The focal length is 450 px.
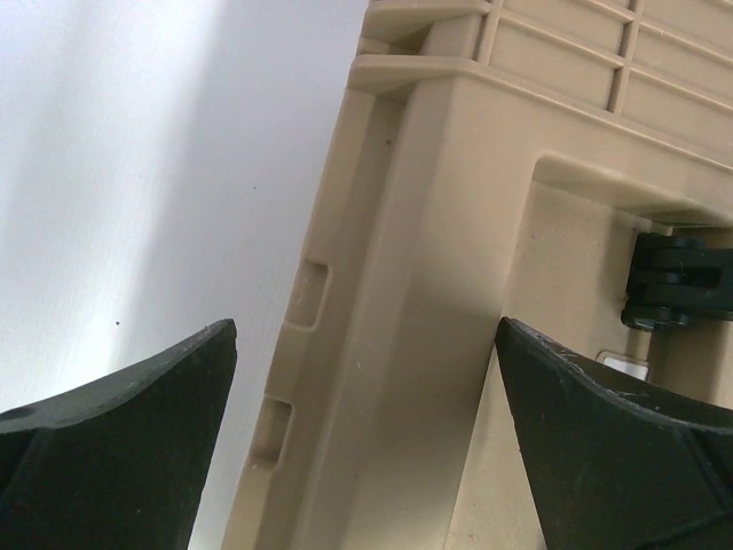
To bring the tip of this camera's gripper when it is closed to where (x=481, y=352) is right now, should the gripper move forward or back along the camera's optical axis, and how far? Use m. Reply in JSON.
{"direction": "back", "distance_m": 0.023}

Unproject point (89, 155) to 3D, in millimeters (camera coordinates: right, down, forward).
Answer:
(-192, -89, 310)

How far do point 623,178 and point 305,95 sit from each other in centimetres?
26.3

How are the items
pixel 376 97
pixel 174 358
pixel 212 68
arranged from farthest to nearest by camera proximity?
1. pixel 212 68
2. pixel 376 97
3. pixel 174 358

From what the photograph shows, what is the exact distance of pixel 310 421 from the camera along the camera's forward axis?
0.140m

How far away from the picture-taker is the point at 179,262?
31.8 cm

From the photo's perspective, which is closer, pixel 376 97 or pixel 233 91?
pixel 376 97

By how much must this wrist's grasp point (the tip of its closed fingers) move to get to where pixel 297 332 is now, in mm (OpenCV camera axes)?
(-20, -2, -5)

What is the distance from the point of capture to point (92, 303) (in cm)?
30.8

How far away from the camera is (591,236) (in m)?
0.152

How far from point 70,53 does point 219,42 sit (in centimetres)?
10.1

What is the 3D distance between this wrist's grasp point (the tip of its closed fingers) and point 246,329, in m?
0.194

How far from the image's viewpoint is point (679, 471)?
0.060 meters

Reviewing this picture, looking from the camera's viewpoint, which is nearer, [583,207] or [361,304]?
[361,304]

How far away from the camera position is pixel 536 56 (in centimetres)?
12.5

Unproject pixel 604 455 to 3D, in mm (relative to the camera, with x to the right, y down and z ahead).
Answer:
(43, 31, 81)

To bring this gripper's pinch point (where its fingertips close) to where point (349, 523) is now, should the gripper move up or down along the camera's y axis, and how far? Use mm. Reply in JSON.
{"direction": "down", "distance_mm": 47}

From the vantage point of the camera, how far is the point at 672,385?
15.2cm

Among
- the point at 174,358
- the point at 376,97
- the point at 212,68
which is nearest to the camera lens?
the point at 174,358

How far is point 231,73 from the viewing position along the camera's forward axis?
0.329 m

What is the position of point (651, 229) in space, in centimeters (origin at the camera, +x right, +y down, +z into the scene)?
(10.2, -1.9, 15.7)

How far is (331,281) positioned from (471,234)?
0.150ft

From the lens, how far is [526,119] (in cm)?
12.5

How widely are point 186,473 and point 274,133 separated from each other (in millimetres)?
274

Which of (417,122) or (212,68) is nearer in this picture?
(417,122)

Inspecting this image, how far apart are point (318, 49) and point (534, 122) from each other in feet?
0.875
